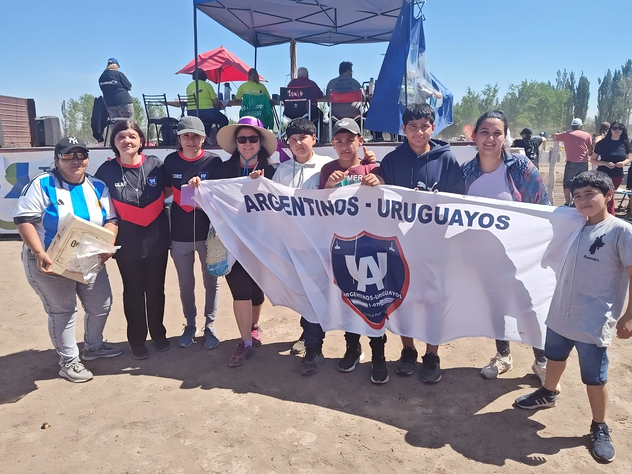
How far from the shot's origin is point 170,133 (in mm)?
8147

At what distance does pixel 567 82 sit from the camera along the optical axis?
78.8 meters

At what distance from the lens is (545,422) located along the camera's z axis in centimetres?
284

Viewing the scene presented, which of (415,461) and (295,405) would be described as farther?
(295,405)

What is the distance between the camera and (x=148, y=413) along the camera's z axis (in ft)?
9.98

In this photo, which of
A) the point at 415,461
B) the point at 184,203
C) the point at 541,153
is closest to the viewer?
the point at 415,461

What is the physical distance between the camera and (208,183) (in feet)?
11.8

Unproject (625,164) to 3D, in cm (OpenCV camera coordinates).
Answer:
(722, -170, 1022)

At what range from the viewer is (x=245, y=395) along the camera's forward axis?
10.7ft

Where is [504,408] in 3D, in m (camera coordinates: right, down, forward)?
(1.28, 1.16, 3.01)

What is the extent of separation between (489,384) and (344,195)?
5.89 feet

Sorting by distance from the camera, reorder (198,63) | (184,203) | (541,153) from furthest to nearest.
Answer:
1. (541,153)
2. (198,63)
3. (184,203)

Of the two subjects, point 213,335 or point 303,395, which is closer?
point 303,395

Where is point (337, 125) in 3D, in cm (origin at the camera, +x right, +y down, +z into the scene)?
(16, -80, 316)

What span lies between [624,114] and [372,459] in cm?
8581

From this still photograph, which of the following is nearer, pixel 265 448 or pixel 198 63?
pixel 265 448

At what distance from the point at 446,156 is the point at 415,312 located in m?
1.16

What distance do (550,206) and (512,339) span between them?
3.11ft

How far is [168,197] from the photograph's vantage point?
3.99m

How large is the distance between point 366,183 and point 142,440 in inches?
86.6

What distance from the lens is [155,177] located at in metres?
3.68

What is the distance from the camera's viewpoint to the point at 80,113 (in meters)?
59.6

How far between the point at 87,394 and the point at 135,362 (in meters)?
0.54
